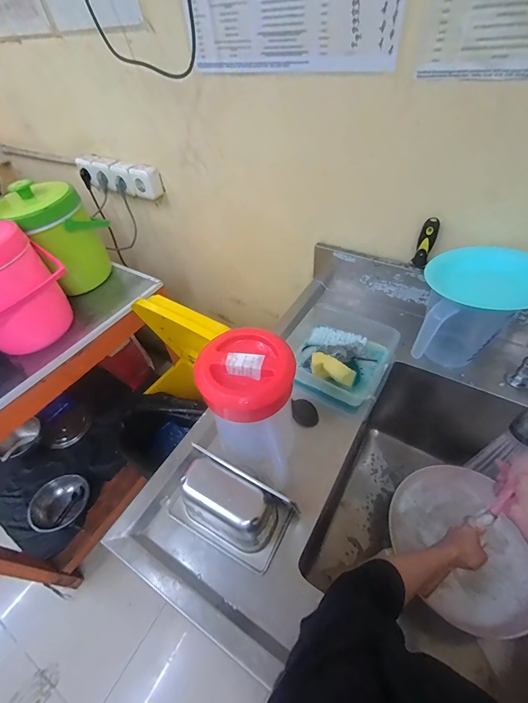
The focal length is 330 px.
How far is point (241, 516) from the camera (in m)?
0.441
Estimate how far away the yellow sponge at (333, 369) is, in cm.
60.2
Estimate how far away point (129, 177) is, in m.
0.983
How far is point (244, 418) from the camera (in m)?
0.433
